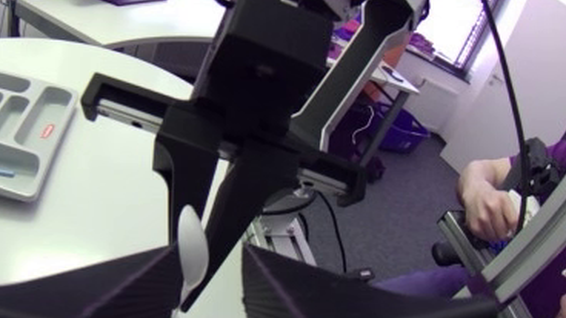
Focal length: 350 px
- Tell me how far into the scene the surface at column 480, row 269 sits, measured from the camera. Tell me briefly.
- 585 millimeters or so.
- From the camera's point of view, is the surface at column 383, row 214 or the surface at column 285, row 246 farther away? Answer in a sentence.
- The surface at column 383, row 214 sits farther back.
- the depth at the surface at column 93, row 11? Tell me briefly.
- Roughly 997 millimeters from the viewpoint.
- camera to the surface at column 456, row 91 distance pls
Answer in a sentence.
- The surface at column 456, row 91 sits about 3476 millimeters away.
- How far are the surface at column 285, row 246 and the surface at column 54, row 76 from each other? Answer in a sentence.
- It comes to 600 millimeters.
- Find which of the surface at column 54, row 76 and the surface at column 157, row 23 lies farther from the camera. Answer in a sentence.
- It would be the surface at column 157, row 23.
- Please determine how far apart the surface at column 456, row 91 and the surface at column 93, row 11 are. Tell me briefly.
- Somewhere around 3579 millimeters.
